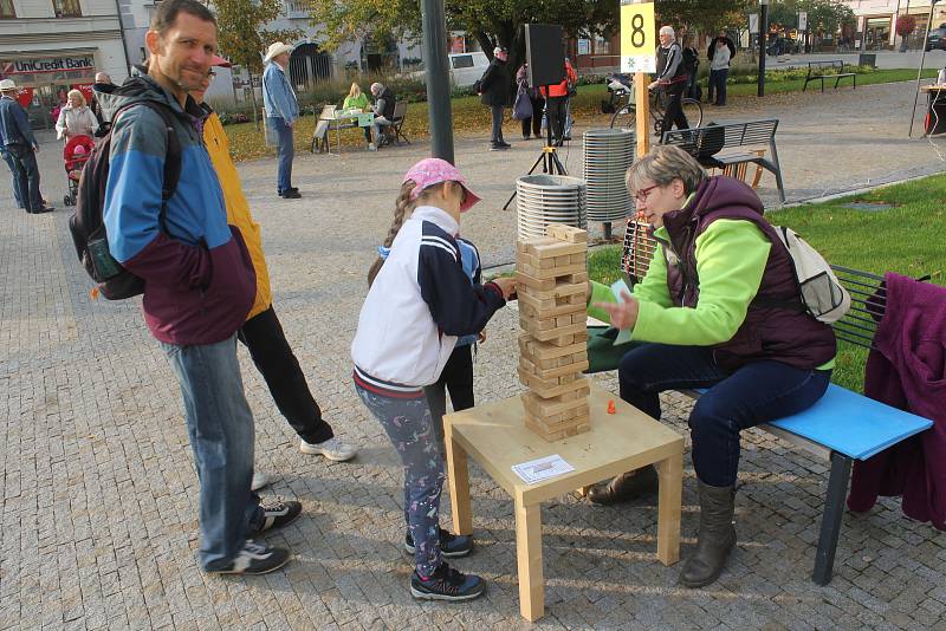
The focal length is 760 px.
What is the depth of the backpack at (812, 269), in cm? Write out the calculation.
Endpoints: (776, 225), (840, 320)
Physical span ≈ 43.5 cm
Span in pixels = √((840 − 776)² + (320 − 225)²) = 115 px
Distance from the camera = focal length × physical span / span in pixels = 760 × 43.5 / 115 = 287.5 cm
